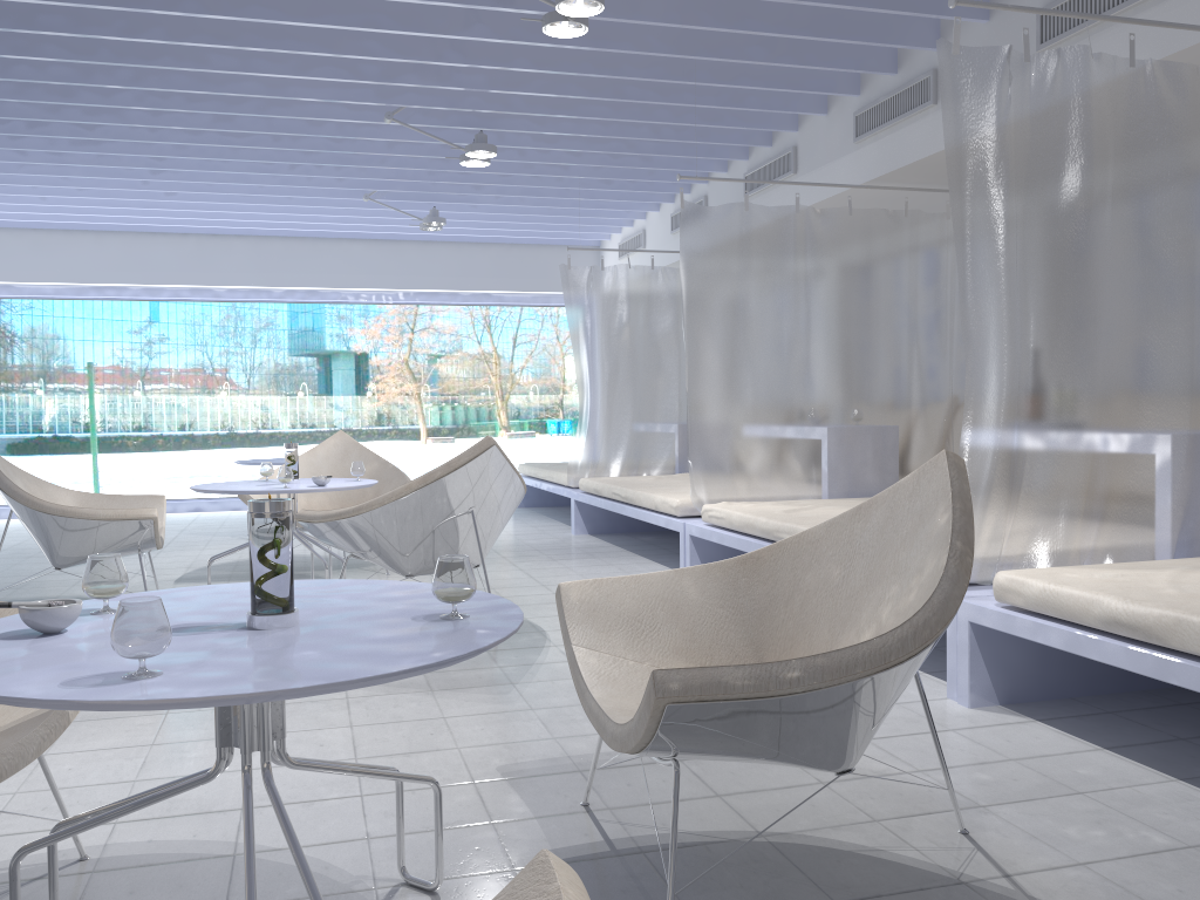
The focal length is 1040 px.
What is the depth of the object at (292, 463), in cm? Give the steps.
Opposite edges: (292, 443), (292, 479)
Real size ≈ 16.9 cm
Size in the image = 479 − 443 = 36 px
Distance from the camera = focal length × real size / size in the image = 1040 × 16.9 / 36 = 488.2 cm
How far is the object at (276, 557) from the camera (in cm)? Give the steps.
Opposite edges: (272, 499), (272, 628)
Real size ≈ 19.0 cm
Size in the image = 628 − 499 = 129 px
Distance from the camera = focal length × real size / size in the image = 1040 × 19.0 / 129 = 153.2 cm
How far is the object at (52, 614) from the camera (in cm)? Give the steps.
Opposite edges: (17, 612), (81, 610)
Real size ≈ 9.2 cm
Size in the image = √((81 − 17)² + (612 − 610)²) = 64 px
Distance from the camera = focal length × real size / size in the image = 1040 × 9.2 / 64 = 149.5 cm
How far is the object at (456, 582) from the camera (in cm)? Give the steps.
Opposite edges: (453, 554), (453, 619)
Real size ≈ 9.9 cm
Size in the image = 619 − 554 = 65 px
Distance from the camera = focal length × real size / size in the image = 1040 × 9.9 / 65 = 158.4 cm
